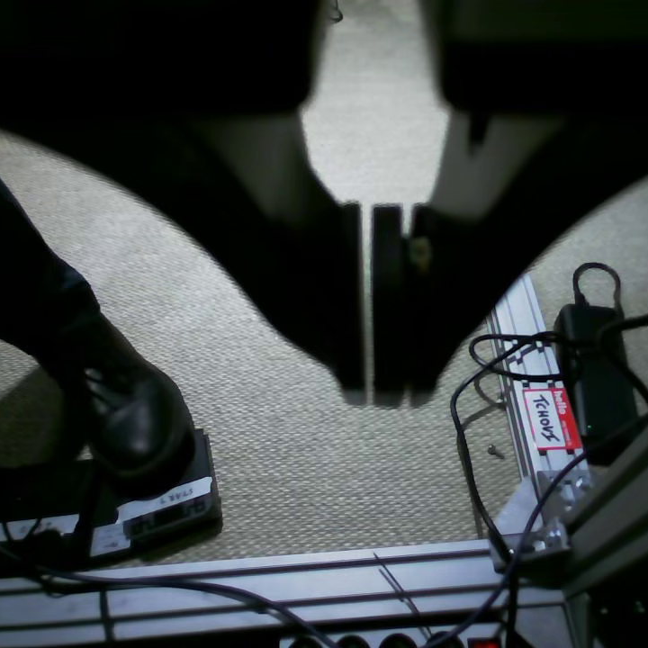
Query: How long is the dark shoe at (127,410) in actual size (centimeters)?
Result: about 21.8 cm
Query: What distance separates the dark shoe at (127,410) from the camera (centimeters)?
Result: about 54.4 cm
